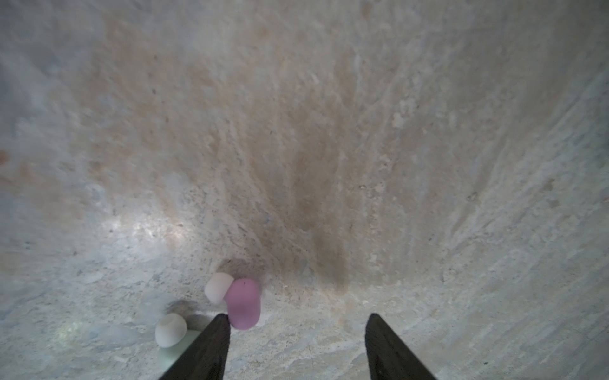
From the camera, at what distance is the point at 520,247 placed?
0.388 ft

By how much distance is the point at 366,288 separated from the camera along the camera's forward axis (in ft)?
0.37

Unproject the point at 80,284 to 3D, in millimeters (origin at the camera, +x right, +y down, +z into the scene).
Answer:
(-87, 30, 87)

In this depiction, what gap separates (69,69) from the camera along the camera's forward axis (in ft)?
0.20

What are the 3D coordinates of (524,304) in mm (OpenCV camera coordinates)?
(150, 60, 138)

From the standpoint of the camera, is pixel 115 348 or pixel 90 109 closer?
pixel 90 109

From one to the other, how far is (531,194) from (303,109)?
0.12 meters

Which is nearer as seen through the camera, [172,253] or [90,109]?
[90,109]

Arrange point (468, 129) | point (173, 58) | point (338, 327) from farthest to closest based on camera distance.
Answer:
point (338, 327)
point (468, 129)
point (173, 58)

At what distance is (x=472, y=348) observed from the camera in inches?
5.85

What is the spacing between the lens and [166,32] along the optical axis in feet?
0.20

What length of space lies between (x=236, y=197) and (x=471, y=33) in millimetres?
100

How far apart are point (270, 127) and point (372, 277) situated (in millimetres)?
85

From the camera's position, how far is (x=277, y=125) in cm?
7.6

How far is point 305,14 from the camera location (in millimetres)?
66

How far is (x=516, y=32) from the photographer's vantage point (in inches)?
3.03

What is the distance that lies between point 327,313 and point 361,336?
0.03 metres

